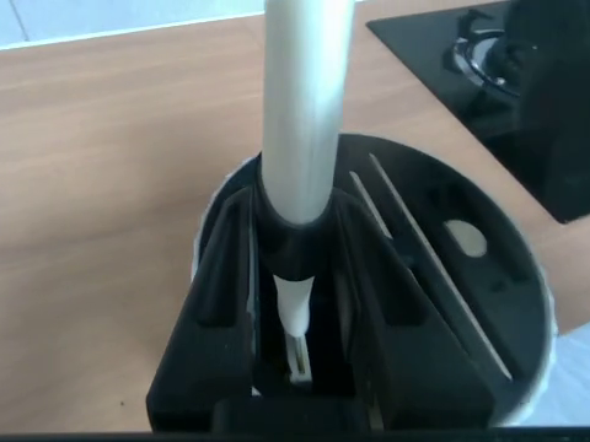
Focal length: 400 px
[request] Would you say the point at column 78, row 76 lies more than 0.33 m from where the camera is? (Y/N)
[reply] Y
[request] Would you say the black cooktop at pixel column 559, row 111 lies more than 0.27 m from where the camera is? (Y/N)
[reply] Y
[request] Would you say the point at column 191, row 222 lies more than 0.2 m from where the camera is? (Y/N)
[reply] Y
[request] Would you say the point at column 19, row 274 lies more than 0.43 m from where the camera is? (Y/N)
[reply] N
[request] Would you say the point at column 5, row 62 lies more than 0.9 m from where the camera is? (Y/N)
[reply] N
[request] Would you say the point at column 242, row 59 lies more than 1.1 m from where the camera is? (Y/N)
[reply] N
